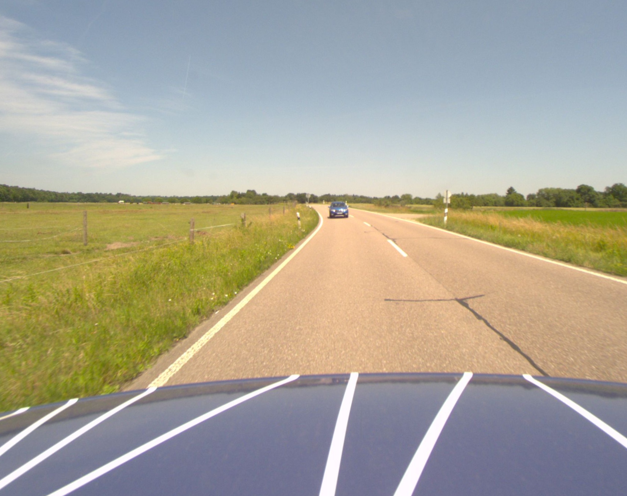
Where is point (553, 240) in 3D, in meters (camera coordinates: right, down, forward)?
(8.36, -0.21, 10.78)

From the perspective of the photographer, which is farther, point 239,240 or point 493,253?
point 239,240

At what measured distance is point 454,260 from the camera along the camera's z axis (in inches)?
347

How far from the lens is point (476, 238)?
12.6m

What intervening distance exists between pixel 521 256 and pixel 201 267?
8628 millimetres

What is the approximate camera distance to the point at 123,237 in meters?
20.0

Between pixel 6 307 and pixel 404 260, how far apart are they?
28.0 feet

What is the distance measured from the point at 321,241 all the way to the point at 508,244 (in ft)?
23.5

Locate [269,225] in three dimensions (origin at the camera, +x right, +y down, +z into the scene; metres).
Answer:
(-2.26, -1.26, 18.81)

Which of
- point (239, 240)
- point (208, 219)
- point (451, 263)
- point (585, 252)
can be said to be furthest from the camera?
point (208, 219)

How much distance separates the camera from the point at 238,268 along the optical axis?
8590 millimetres

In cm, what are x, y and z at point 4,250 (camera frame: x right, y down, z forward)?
(-1219, -4, 1531)

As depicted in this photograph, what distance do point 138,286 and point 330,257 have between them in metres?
5.08

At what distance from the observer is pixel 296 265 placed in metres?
9.35

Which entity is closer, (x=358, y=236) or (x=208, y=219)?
(x=358, y=236)

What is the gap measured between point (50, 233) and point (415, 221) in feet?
75.5

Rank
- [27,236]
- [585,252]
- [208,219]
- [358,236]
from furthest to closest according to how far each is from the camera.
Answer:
1. [208,219]
2. [27,236]
3. [358,236]
4. [585,252]

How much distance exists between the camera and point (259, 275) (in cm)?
788

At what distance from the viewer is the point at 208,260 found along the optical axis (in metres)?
9.63

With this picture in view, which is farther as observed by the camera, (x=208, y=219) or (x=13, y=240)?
(x=208, y=219)

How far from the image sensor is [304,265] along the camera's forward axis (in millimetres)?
9125

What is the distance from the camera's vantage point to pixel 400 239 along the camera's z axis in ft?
45.6

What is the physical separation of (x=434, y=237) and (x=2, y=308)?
13.1 metres
